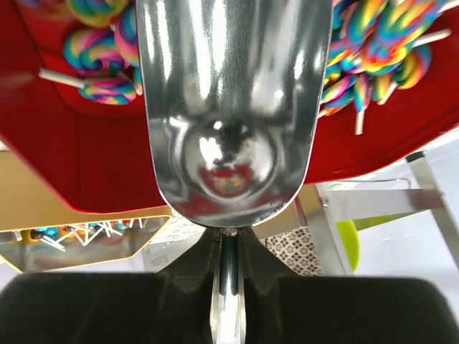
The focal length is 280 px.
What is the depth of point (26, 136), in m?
0.09
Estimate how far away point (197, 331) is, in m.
0.06
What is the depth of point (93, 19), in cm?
9.2
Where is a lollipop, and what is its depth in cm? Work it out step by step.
Location: (91, 51)
Opposite edges: (64, 53), (118, 52)
Size in the image = √((118 - 64)² + (53 - 52)²) = 54 px
Actual size ≈ 1.9 cm
Distance = focal length × actual size / size in the image = 280 × 1.9 / 54 = 9.9 cm
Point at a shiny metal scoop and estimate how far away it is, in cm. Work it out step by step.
Location: (244, 141)
Opposite edges: (148, 113), (315, 113)
Size in the image = 315 - 148 = 167 px
Actual size ≈ 6.2 cm
Distance = focal length × actual size / size in the image = 280 × 6.2 / 167 = 10.4 cm
